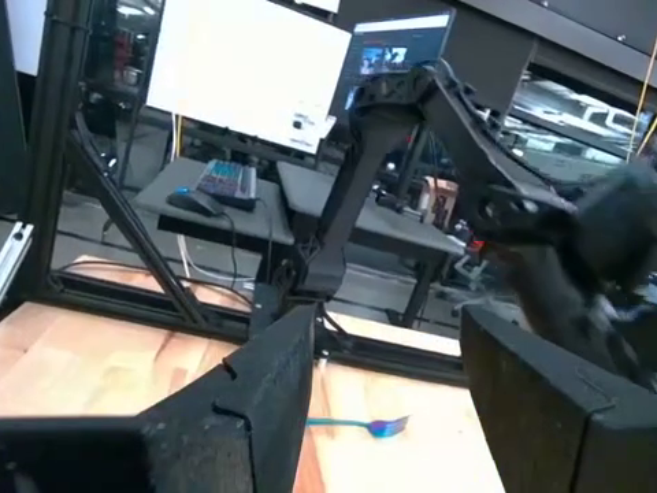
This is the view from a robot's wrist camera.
Q1. Quick one: depth of the fork at (367, 425) (m)?
A1. 0.57m from the camera.

Q2. If I'm looking through this camera, how far away is the spot at (523, 134) (m)?
A2. 3.74m from the camera.

Q3. What depth would a depth sensor at the camera report for the spot at (126, 166) (m)?
A3. The depth is 3.25m.

